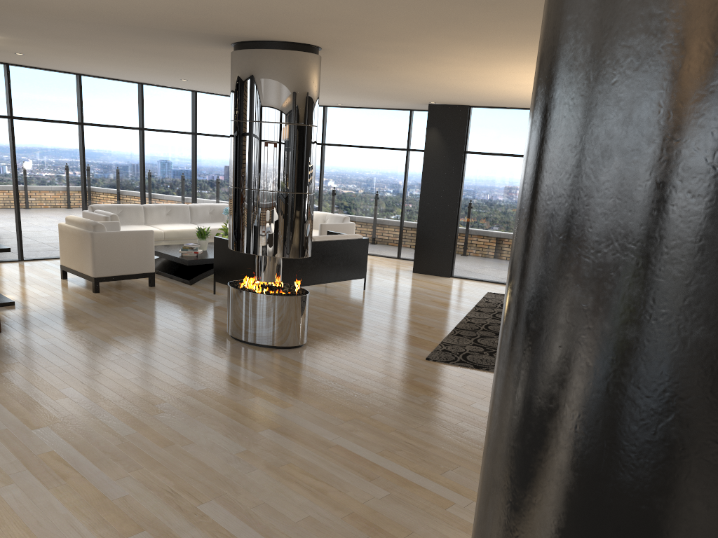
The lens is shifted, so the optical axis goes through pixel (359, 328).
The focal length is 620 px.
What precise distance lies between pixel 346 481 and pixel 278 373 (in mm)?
1879

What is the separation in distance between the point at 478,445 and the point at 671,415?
3.41 meters

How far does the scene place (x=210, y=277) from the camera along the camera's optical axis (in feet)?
29.5

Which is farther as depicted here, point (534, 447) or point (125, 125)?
point (125, 125)

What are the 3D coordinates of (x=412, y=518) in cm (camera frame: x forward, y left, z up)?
(331, -29, -102)

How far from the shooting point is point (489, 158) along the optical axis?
32.2ft

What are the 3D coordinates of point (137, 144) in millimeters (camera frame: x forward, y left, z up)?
(10100, 3621, 2999)

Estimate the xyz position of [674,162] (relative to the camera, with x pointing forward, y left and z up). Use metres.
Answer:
(0.84, -0.43, 0.22)

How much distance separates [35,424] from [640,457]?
4.05 m

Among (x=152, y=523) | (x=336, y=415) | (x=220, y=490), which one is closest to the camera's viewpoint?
(x=152, y=523)

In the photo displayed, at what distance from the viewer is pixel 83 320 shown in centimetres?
644

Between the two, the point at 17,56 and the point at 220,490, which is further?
the point at 17,56

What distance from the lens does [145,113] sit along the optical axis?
33.1 ft

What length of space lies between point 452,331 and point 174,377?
10.6 ft

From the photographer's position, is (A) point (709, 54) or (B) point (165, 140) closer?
(A) point (709, 54)

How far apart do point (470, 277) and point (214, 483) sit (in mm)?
7538

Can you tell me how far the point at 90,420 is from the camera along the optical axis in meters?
4.18

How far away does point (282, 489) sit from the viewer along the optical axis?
3.50 meters

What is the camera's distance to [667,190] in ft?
2.79

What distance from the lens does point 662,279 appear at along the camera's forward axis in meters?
0.87

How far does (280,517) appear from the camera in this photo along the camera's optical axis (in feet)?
10.6

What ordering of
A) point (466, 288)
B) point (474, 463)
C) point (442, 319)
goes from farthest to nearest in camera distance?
point (466, 288), point (442, 319), point (474, 463)

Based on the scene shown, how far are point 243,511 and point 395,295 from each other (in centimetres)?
572
